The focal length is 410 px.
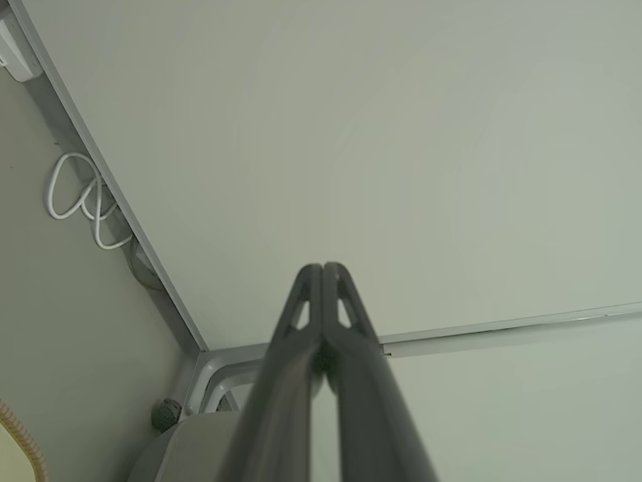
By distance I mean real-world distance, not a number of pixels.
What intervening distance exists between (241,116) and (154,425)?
656 millimetres

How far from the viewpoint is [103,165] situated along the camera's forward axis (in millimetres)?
726

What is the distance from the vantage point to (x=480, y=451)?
1092mm

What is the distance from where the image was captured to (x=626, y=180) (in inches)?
26.53

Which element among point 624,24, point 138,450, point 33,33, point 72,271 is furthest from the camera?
point 138,450

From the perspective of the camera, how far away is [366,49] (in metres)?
0.601

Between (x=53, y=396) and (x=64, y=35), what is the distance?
1.838 feet

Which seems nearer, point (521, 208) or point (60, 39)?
point (60, 39)

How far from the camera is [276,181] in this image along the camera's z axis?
724mm

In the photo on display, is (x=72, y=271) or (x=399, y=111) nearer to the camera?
(x=399, y=111)

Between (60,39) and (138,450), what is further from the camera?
(138,450)

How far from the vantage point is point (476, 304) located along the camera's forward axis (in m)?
0.844

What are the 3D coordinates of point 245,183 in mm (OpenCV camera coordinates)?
(-134, -104, 730)

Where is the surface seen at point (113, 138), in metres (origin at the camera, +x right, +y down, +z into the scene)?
(-0.359, -0.178, 0.703)

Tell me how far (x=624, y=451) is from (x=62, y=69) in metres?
1.558

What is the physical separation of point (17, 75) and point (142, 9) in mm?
253

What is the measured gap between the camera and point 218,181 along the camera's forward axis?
732 millimetres

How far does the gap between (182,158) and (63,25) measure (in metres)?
0.256

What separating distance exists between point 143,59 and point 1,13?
0.239 meters

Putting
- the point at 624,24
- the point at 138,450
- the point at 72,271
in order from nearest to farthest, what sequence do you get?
the point at 624,24, the point at 72,271, the point at 138,450

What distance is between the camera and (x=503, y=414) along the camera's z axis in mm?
1005

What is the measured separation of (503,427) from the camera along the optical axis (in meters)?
1.031

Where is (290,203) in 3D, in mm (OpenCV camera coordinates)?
(-54, -69, 746)
